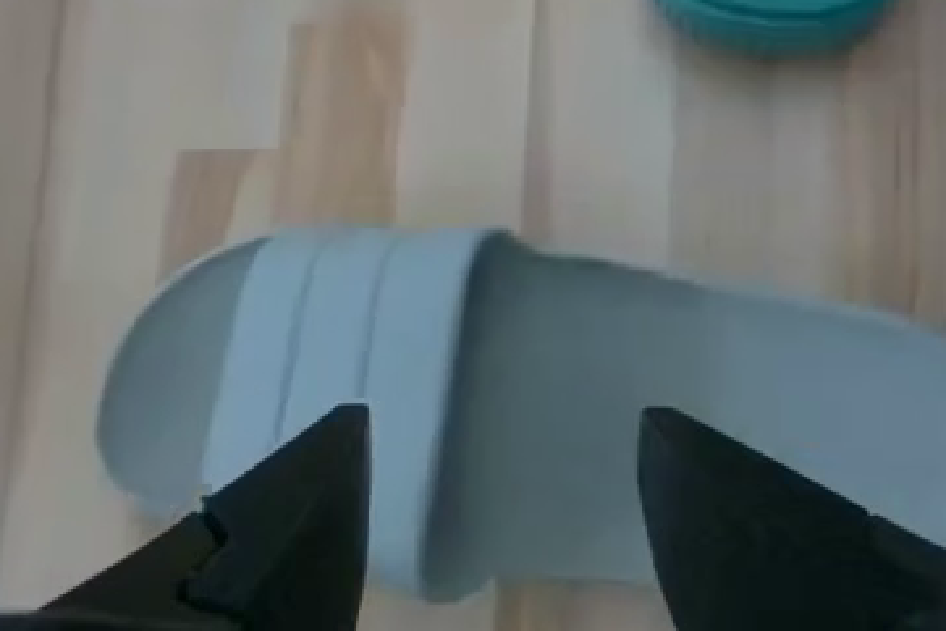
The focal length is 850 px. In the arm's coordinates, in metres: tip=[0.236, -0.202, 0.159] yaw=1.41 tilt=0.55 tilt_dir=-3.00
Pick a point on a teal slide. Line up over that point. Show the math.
Teal slide: at (507, 346)
Where the gripper would land: (553, 440)
Gap right in the image ≈ -0.012 m
Gap up in the image ≈ 0.026 m
Image right, in the arm's axes = (cos(yaw), sin(yaw)) = (cos(1.41), sin(1.41)) = (0.160, 0.987)
Image up, in the arm's axes = (-sin(yaw), cos(yaw)) = (-0.987, 0.160)
Move = gap right × image right + gap up × image up = -0.012 × (0.160, 0.987) + 0.026 × (-0.987, 0.160) = (-0.028, -0.008) m
New position = tip + move = (0.236, -0.202) + (-0.028, -0.008) = (0.208, -0.210) m
Distance to move = √((-0.028)² + (-0.008)²) = 0.029 m
Lined up to begin with (within 0.02 m)? 0.029 ≥ 0.02, so no
